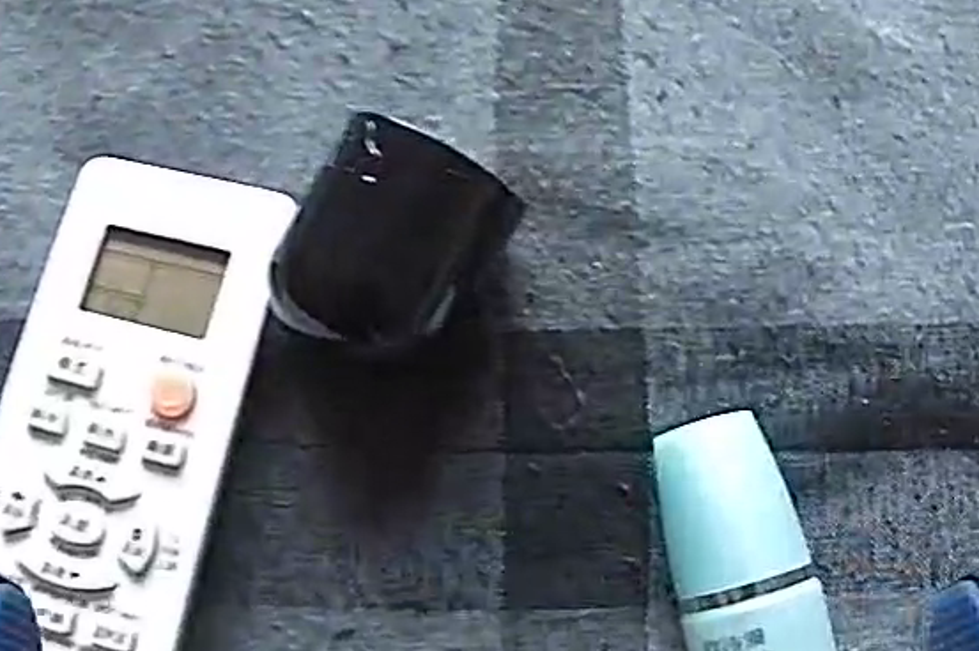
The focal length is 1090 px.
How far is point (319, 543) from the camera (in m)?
0.198
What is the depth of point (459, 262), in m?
0.191
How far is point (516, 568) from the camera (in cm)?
19.6
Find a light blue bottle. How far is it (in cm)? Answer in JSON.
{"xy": [742, 574], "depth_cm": 18.1}
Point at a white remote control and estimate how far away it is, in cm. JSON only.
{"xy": [103, 462], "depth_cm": 18.9}
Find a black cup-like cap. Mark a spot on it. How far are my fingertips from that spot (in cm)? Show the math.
Where the fingertips would meet: pixel (502, 565), depth ≈ 12.9 cm
Black cup-like cap: pixel (399, 230), depth ≈ 18.6 cm
Forward = object depth − fingertip depth = 18.6 − 12.9 = 5.7 cm
Right of the fingertips ≈ -1.7 cm
Down from the fingertips ≈ -4.2 cm
Distance = √(forward² + right² + down²) = √(5.7² + (-1.7)² + (-4.2)²) = 7.3 cm
